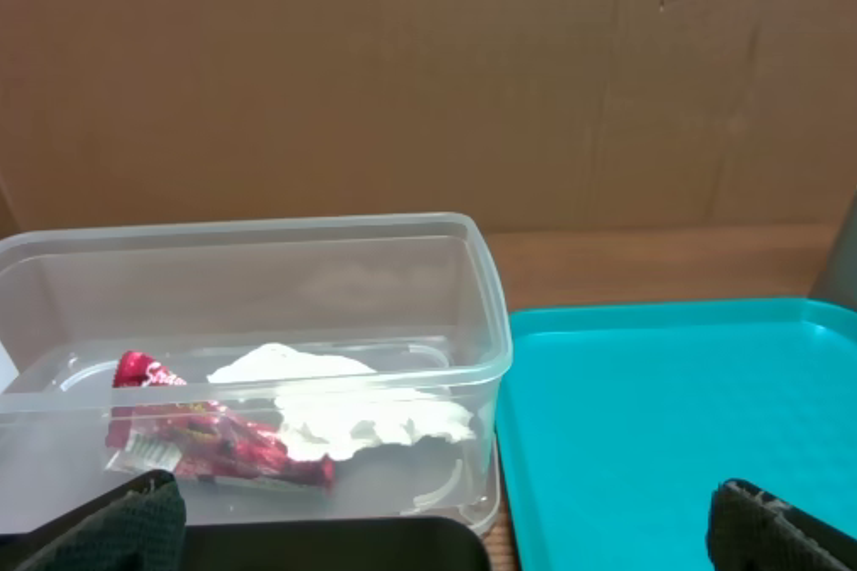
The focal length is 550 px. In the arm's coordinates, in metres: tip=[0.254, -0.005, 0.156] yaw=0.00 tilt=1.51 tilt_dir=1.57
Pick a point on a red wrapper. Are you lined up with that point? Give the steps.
Red wrapper: pixel (193, 439)
Where the gripper would land, going straight down: below the image
Error right in the image ≈ -0.116 m
Error up in the image ≈ 0.120 m
Image right, in the arm's axes = (cos(yaw), sin(yaw)) = (cos(0.00), sin(0.00)) = (1.000, 0.000)
Image up, in the arm's axes = (-sin(yaw), cos(yaw)) = (0.000, 1.000)
Move = error right × image right + error up × image up = -0.116 × (1.000, 0.000) + 0.120 × (0.000, 1.000) = (-0.116, 0.120) m
Target = tip + move = (0.254, -0.005) + (-0.116, 0.120) = (0.138, 0.115) m
Length of the move = √((-0.116)² + 0.120²) = 0.167 m
Lined up (within 0.02 m)? 0.167 ≥ 0.02, so no
